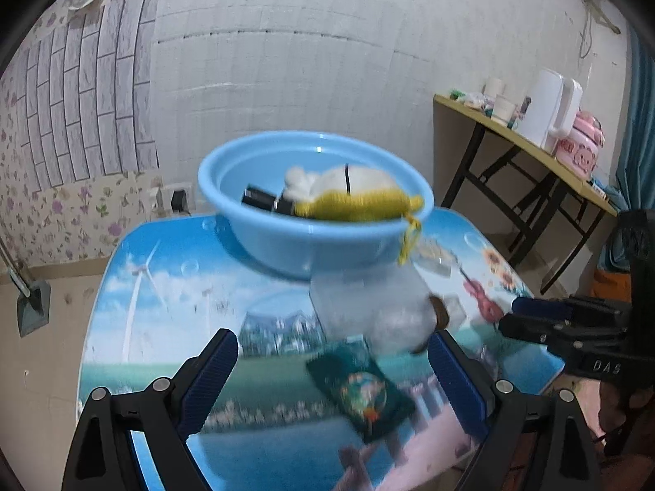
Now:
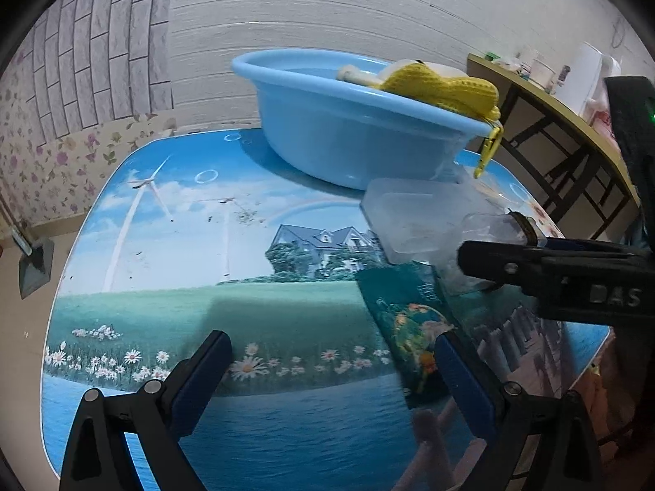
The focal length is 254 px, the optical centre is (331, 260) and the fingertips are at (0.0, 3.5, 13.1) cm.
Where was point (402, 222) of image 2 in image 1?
[335, 313]
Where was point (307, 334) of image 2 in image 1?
[265, 395]
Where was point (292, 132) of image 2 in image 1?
[250, 239]
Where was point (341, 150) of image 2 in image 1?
[289, 254]
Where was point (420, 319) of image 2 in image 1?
[358, 383]
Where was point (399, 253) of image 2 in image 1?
[334, 335]
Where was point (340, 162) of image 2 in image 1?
[288, 263]
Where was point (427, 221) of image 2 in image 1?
[355, 310]
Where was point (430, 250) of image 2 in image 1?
[359, 330]
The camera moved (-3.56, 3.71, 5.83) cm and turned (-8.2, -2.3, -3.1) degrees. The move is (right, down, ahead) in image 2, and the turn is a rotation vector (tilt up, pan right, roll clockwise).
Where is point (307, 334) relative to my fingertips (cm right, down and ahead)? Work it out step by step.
Match in image 1: (265, 395)
Lens distortion: too large to triangulate
Depth ≈ 12.7 cm
Right of the camera = (x - centre x) × depth / focal length = (307 - 331) × 12.7 / 254 = -1.2 cm
Down from the camera = (y - centre y) × depth / focal length = (334 - 260) × 12.7 / 254 = 3.7 cm
Offset = (right, down, depth) - fingertips = (-1.2, 3.7, 12.7) - (0.0, 3.5, 13.1) = (-1.2, 0.2, -0.4) cm
Would the fingertips close on that exact spot? yes
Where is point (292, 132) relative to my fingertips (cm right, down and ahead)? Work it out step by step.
Match in image 1: (250, 239)
Lens distortion: too large to triangulate
Depth ≈ 16.7 cm
Right of the camera ≈ -2.8 cm
Down from the camera ≈ -9.4 cm
Offset = (right, down, depth) - fingertips = (-2.8, -9.4, 16.7) - (0.0, 3.5, 13.1) = (-2.8, -12.9, 3.6) cm
Would the fingertips close on that exact spot? no
